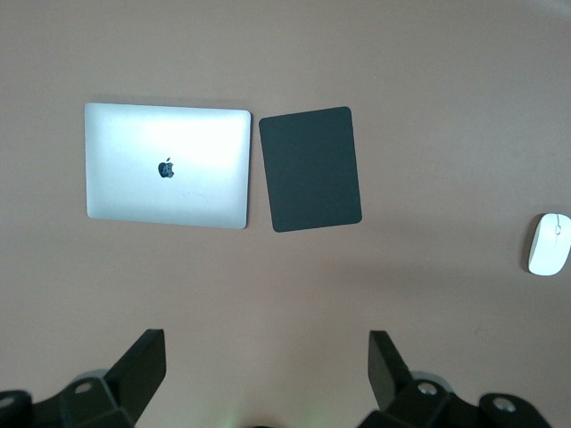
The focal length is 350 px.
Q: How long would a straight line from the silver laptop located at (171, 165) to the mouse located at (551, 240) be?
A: 27.1 inches
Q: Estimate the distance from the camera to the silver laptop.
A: 24.7 inches
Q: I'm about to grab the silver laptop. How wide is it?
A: 8.3 inches
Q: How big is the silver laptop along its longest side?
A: 12.0 inches
